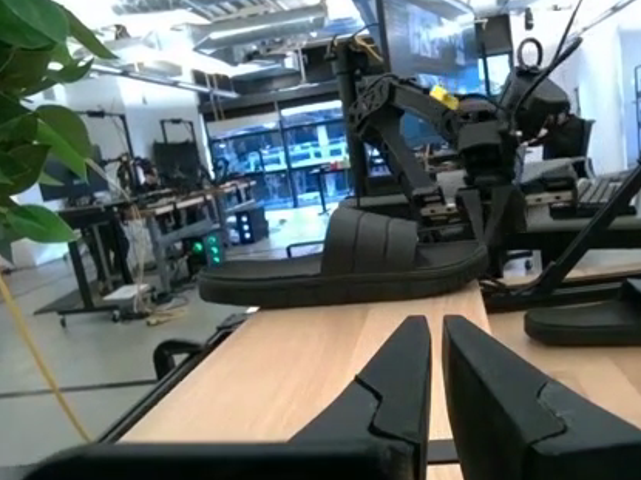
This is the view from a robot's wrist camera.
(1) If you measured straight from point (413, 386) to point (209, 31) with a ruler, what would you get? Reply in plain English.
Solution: The distance is about 5902 mm.
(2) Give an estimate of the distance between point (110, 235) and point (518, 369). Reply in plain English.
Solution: Roughly 4857 mm.
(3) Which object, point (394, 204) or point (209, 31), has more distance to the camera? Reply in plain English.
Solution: I think point (209, 31).
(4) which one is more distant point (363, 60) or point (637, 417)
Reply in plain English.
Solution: My answer is point (363, 60).
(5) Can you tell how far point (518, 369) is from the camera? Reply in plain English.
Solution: 74 mm.
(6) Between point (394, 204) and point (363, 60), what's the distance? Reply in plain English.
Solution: Close to 437 mm.
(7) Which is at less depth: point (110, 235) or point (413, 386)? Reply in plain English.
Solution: Point (413, 386) is closer to the camera.
